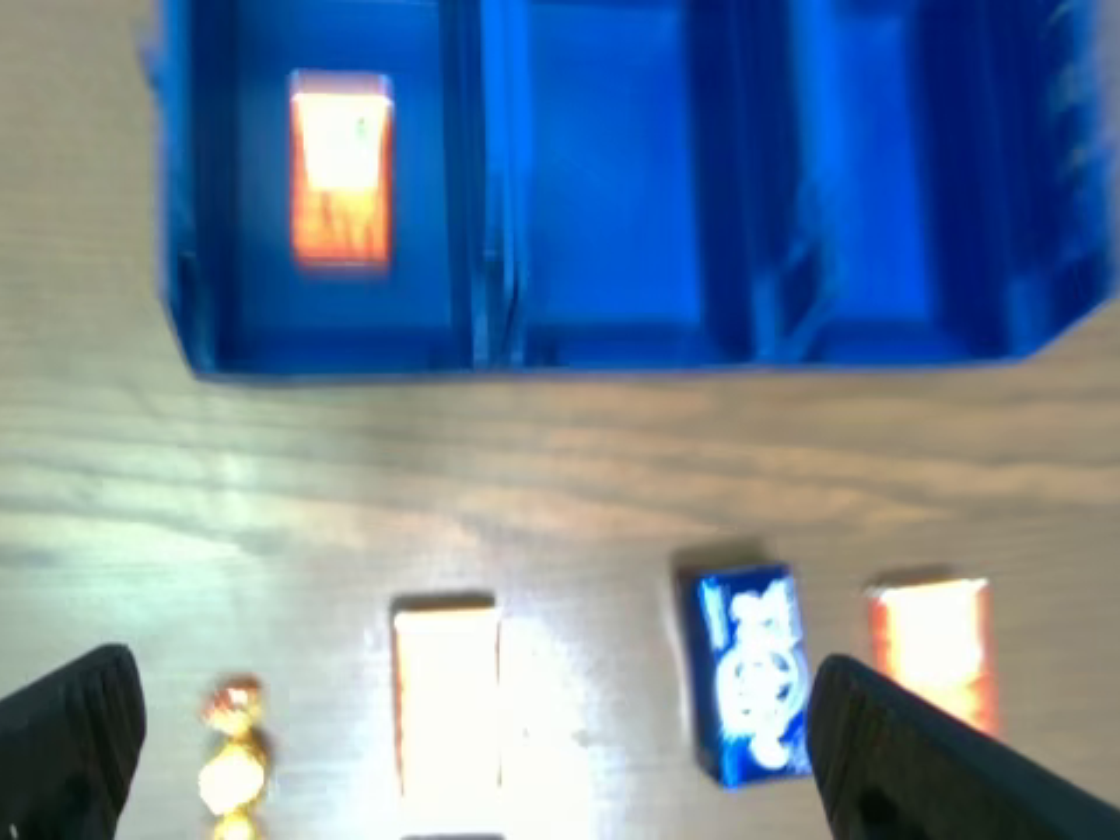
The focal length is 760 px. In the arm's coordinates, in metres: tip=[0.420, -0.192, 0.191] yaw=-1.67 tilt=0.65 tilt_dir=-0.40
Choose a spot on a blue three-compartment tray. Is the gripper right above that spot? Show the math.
Blue three-compartment tray: pixel (722, 183)
Where the gripper would land: (379, 588)
Gap right in the image ≈ 0.118 m
Gap up in the image ≈ 0.152 m
Image right, in the arm's axes = (cos(yaw), sin(yaw)) = (cos(-1.67), sin(-1.67)) = (-0.099, -0.995)
Image up, in the arm's axes = (-sin(yaw), cos(yaw)) = (0.995, -0.099)
Move = gap right × image right + gap up × image up = 0.118 × (-0.099, -0.995) + 0.152 × (0.995, -0.099) = (0.140, -0.132) m
New position = tip + move = (0.420, -0.192) + (0.140, -0.132) = (0.560, -0.324) m
Length of the move = √(0.140² + (-0.132)²) = 0.192 m
Lined up (within 0.02 m)? 0.192 ≥ 0.02, so no
